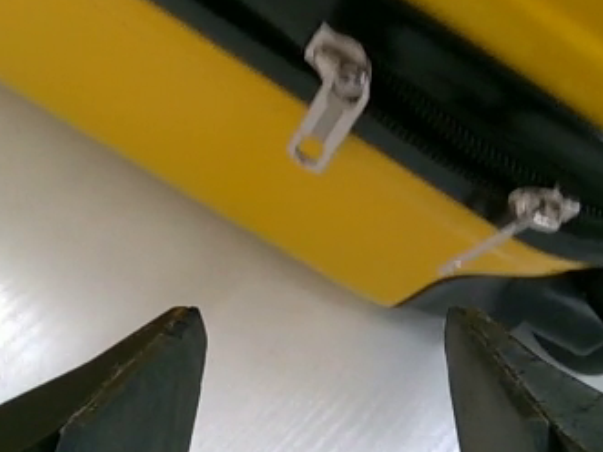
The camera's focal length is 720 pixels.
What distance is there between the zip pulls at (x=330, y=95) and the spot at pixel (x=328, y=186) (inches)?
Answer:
~2.0 in
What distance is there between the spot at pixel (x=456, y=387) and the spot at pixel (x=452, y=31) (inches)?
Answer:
~2.8 in
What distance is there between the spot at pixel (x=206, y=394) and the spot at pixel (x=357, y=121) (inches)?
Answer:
~4.5 in
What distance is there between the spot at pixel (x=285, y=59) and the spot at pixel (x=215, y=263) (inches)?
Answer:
~4.2 in
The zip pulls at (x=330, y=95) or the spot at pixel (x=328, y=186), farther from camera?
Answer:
The spot at pixel (x=328, y=186)
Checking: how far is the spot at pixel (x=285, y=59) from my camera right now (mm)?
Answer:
~167 mm
